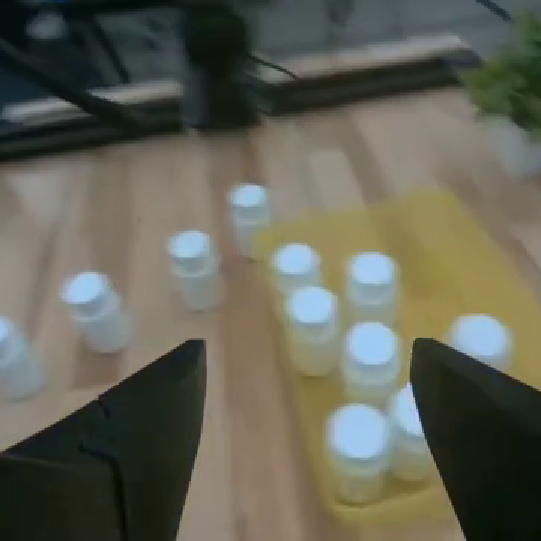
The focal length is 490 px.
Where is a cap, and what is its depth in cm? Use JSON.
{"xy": [358, 430], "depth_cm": 29.2}
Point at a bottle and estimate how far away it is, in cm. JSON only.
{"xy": [87, 293], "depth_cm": 40.0}
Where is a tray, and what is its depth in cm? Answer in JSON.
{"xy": [462, 278], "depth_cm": 45.5}
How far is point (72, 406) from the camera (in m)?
0.410
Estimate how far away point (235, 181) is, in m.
0.607
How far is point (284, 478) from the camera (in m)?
0.349
